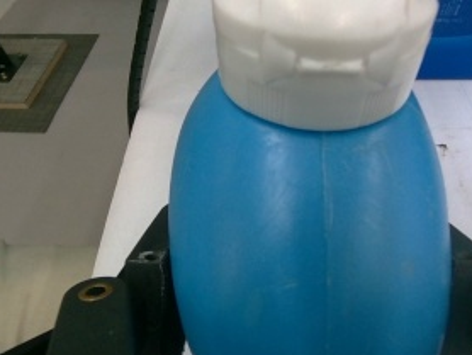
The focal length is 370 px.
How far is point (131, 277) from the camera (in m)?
0.07
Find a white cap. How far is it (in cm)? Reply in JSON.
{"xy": [321, 56], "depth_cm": 5.3}
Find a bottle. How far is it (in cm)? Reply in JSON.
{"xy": [309, 218], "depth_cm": 6.2}
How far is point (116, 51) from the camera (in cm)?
144.0
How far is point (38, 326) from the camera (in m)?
0.34
